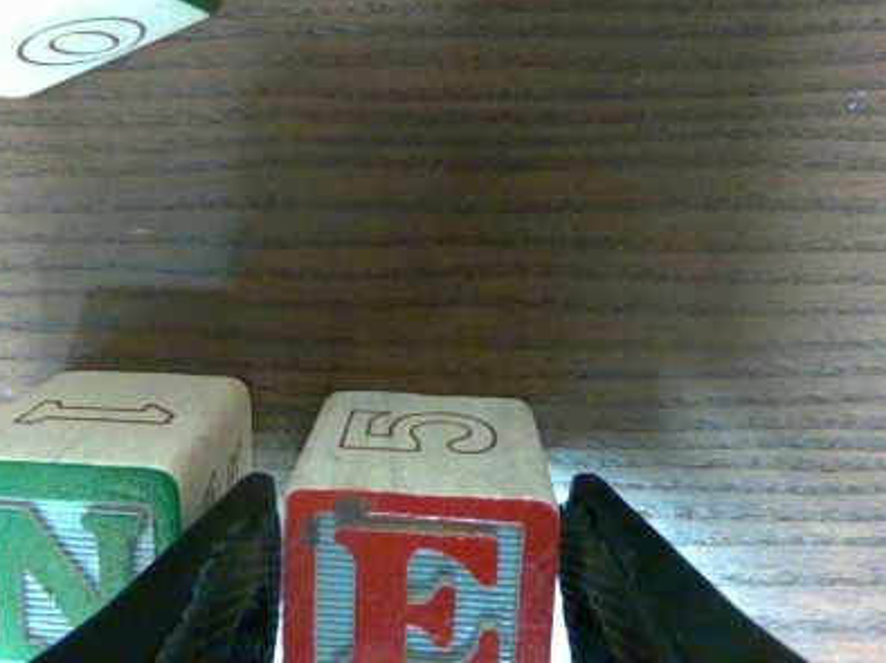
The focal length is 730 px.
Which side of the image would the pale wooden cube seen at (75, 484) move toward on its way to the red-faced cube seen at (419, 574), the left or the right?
right
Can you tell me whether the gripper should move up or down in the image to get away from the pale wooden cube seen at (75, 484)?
down
